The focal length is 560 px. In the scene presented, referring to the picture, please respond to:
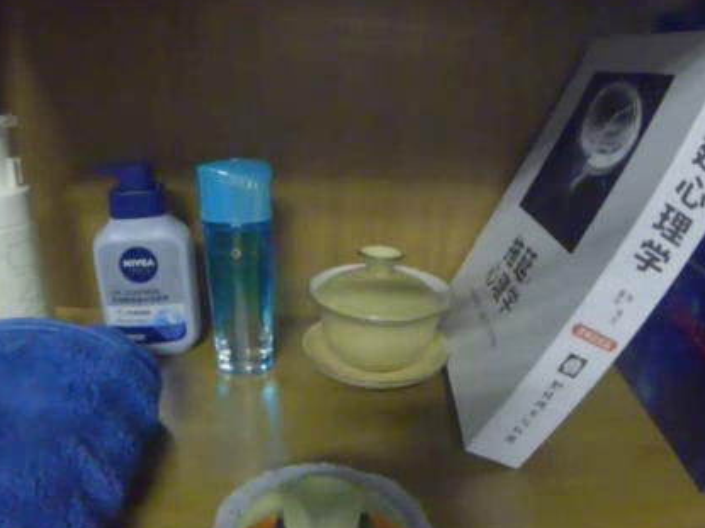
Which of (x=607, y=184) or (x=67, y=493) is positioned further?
(x=607, y=184)

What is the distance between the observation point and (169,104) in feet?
1.158

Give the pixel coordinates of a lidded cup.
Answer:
(381, 313)

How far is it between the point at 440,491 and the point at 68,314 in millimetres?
325

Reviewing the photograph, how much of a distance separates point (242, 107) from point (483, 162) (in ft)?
0.545

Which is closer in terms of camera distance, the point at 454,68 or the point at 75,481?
the point at 75,481

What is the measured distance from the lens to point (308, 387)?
31.3 cm

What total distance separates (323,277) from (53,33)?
11.22 inches

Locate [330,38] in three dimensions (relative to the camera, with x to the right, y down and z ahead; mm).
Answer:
(-13, -169, 335)

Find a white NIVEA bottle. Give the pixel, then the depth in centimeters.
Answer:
[143, 267], 31.9 centimeters

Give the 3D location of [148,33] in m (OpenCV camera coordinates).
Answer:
(-0.135, -0.185, 0.332)

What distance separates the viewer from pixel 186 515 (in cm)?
21.1

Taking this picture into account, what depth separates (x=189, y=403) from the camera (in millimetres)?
294

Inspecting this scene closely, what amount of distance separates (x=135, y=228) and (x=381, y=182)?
0.164 metres

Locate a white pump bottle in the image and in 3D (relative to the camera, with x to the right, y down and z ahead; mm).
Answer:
(7, 221), at (-213, -36, 298)

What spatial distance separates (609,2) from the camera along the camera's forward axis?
1.027ft

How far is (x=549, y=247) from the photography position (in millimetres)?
263

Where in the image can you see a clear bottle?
(238, 267)

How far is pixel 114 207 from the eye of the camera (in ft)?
1.007

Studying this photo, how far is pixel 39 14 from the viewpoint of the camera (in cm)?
32.2

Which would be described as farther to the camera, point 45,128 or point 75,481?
point 45,128
